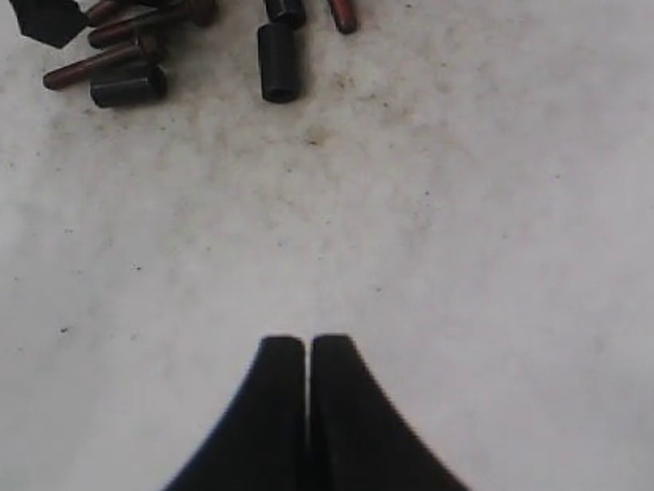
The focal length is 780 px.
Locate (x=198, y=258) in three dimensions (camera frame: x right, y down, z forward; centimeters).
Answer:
(-6.0, 0.6, 36.1)

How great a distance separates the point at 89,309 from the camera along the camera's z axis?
37.5 centimetres

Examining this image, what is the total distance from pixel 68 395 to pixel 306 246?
0.441 ft

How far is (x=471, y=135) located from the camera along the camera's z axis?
32.8 cm

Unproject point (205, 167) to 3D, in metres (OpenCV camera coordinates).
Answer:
(-0.059, -0.038, 0.369)

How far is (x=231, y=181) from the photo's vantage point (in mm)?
363

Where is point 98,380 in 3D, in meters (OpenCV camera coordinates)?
(-0.106, 0.063, 0.366)

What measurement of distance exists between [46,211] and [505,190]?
0.758 ft

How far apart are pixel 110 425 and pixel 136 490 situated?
0.103 ft

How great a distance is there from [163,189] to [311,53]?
97 millimetres

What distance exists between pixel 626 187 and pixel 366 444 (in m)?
0.247

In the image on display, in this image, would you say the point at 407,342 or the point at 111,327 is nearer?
the point at 407,342

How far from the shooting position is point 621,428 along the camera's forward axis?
0.947 feet

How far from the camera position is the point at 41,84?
1.360 feet

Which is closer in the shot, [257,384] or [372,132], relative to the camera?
[257,384]

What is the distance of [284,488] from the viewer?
0.078 m

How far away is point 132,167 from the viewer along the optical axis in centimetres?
38.4

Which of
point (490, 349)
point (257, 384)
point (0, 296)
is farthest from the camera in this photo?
point (0, 296)

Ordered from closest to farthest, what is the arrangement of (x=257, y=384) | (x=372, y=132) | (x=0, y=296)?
(x=257, y=384) → (x=372, y=132) → (x=0, y=296)

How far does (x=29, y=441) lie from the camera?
372 millimetres

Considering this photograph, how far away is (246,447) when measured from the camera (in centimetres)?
8.5

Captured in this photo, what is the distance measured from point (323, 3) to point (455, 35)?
0.223 ft

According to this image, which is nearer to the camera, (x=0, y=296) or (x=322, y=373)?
(x=322, y=373)
